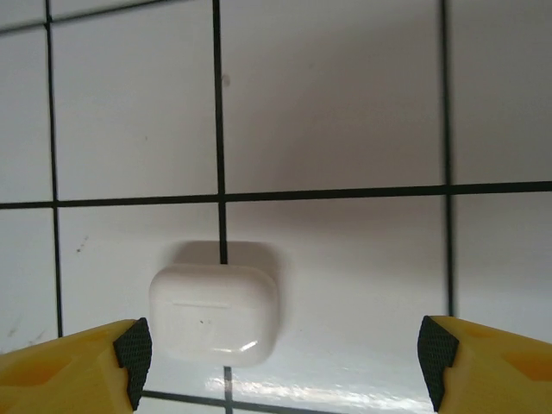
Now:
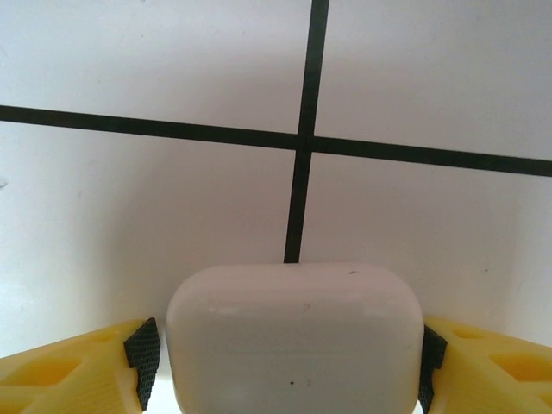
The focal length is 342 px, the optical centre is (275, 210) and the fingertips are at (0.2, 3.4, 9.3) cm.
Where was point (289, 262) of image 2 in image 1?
[220, 263]
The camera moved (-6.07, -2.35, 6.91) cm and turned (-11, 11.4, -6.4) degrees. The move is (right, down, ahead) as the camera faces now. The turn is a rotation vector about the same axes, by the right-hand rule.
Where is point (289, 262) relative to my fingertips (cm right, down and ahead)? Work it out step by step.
In image 1: (220, 263)
Lens distortion: small
With the camera's turn undone = (220, 263) rotated by (11, -11.4, 6.4) degrees = (146, 187)
Disparity in x = 146 − 289 = -143 px
Pixels from centre = 146 − 275 = -129 px
Depth = (focal length × move right − pixels from centre × move ahead) ÷ disparity = (342 × (-6.07) − (-129) × 6.91) ÷ (-143) = (-2075.94 − (-891.39)) ÷ (-143) = -1184.55 ÷ (-143) = 8.3 cm
Right of the camera = (x − centre x) × depth ÷ focal length = (289 − 275) × 8.3 ÷ 342 = 0.3 cm
Down from the camera = (y − centre y) × depth ÷ focal length = (262 − 210) × 8.3 ÷ 342 = 1.3 cm
From the fingertips = (right, down, depth) − fingertips = (0.3, 1.3, 8.3) − (0.2, 3.4, 9.3) = (0.1, -2.1, -1.0) cm
Between the fingers? no
